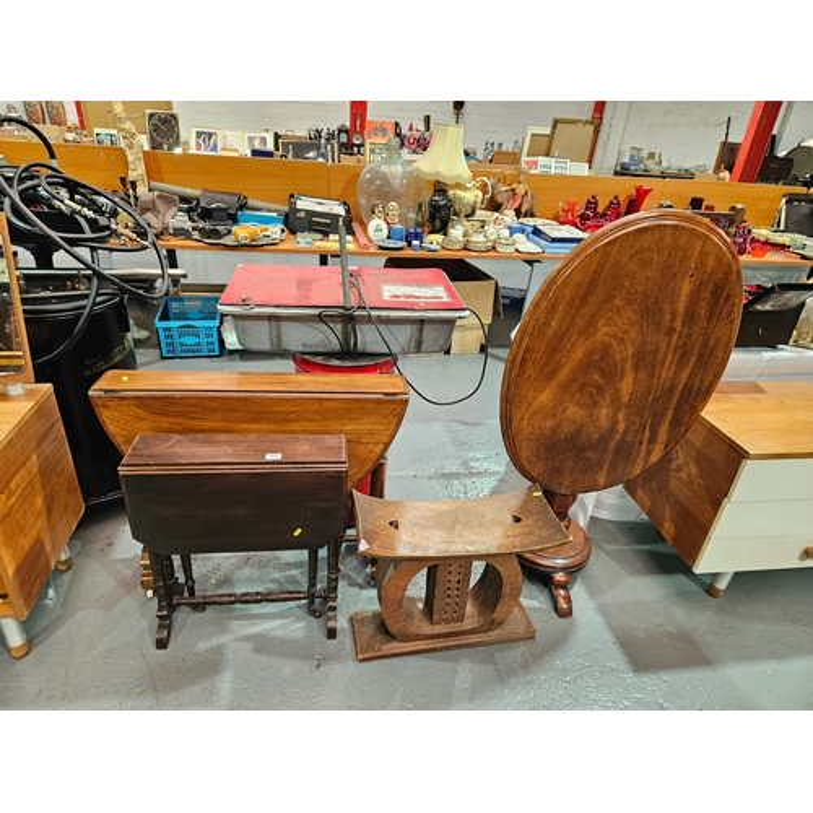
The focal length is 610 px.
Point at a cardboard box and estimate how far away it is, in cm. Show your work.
Pixel: (462, 283)
Edges: (389, 257), (501, 309)
Apparent size = √((501 - 389)² + (309 - 257)²) = 123 px
True size ≈ 53.2 cm
Depth = focal length × true size / apparent size = 610 × 53.2 / 123 = 263.8 cm
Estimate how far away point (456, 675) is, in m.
1.368
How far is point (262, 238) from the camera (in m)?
2.240
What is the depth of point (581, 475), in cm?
139.8
